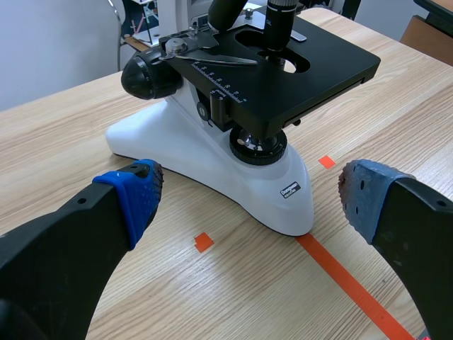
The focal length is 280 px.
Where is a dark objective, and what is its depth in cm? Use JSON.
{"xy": [280, 21], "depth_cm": 22.1}
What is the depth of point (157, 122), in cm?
36.7
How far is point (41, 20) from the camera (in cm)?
104.0
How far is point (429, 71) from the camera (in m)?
0.572
